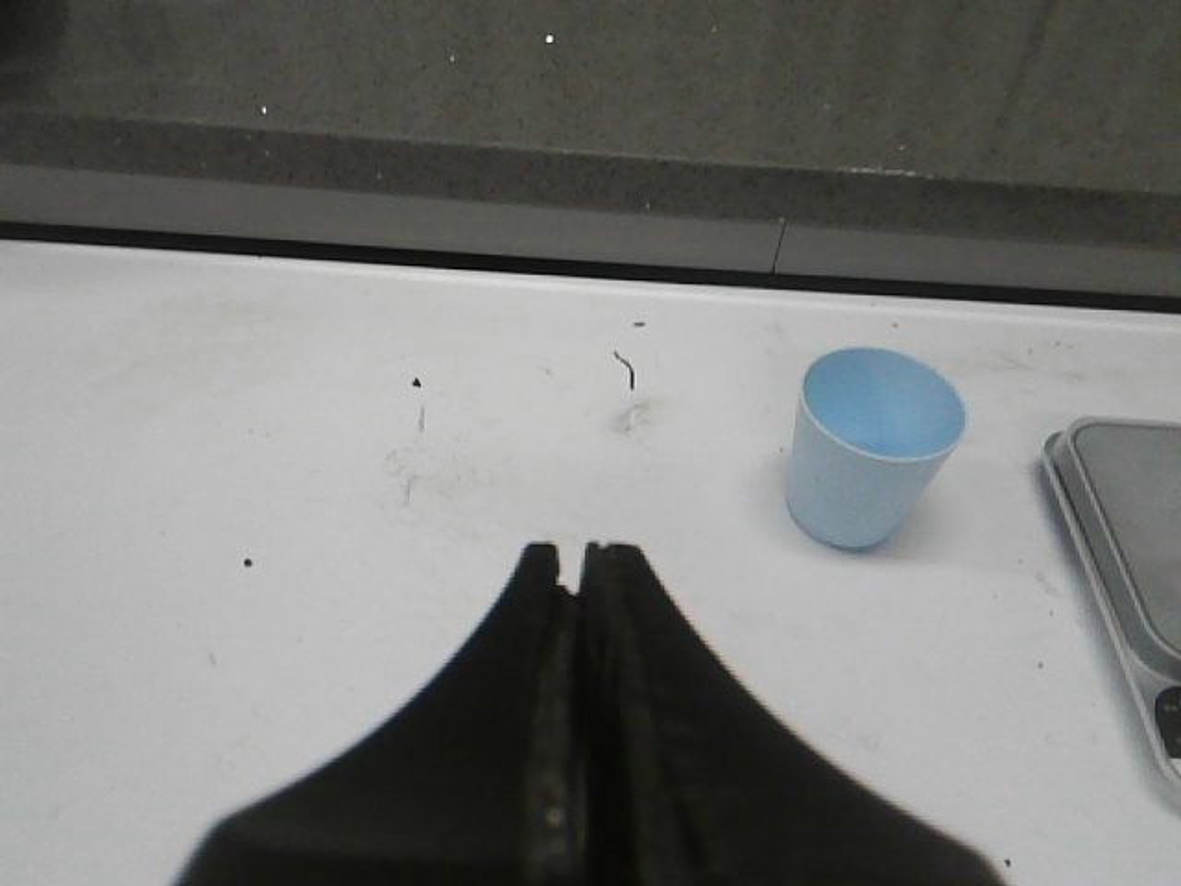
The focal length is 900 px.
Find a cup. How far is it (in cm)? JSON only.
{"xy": [879, 416], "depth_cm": 47.0}
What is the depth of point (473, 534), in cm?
45.8
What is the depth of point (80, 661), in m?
0.399
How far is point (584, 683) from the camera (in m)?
0.106
